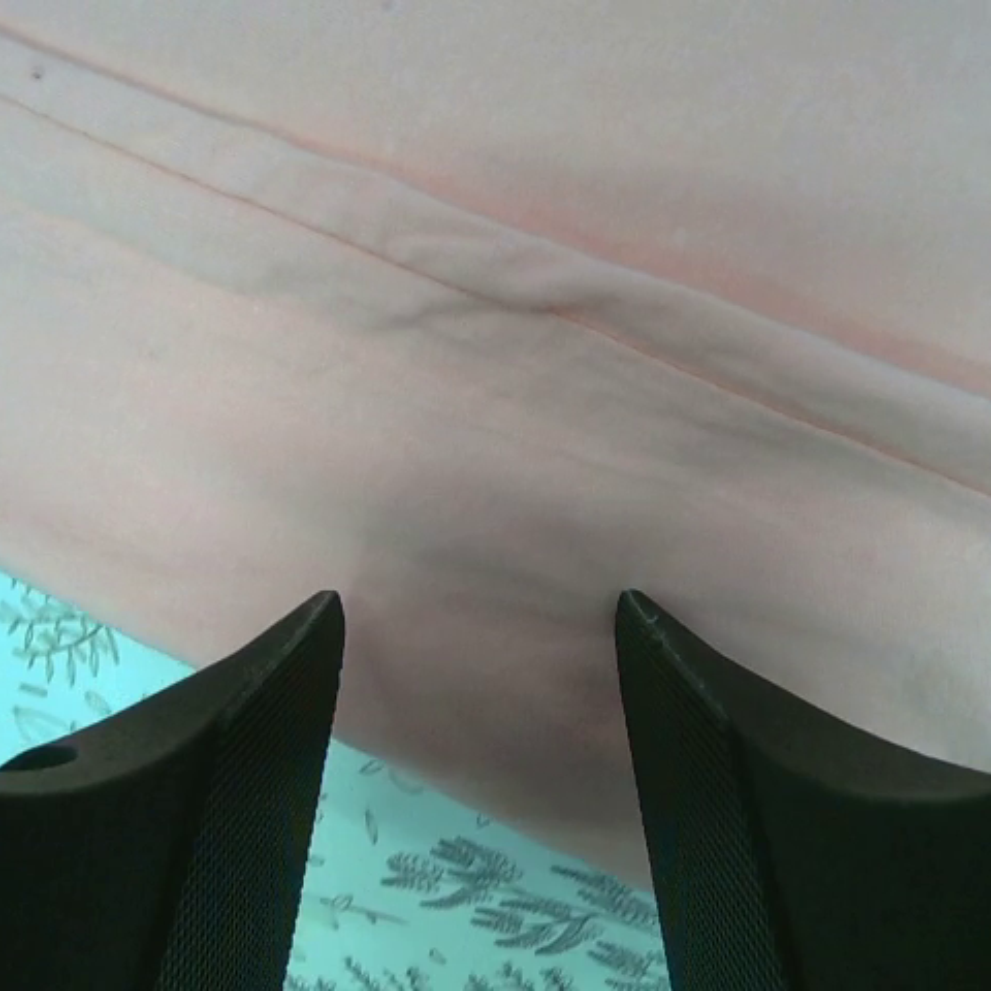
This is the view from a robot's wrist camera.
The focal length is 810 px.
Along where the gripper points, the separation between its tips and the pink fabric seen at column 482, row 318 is 35 millimeters.
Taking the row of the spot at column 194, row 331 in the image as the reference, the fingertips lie below it.
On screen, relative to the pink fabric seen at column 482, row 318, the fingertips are lower.
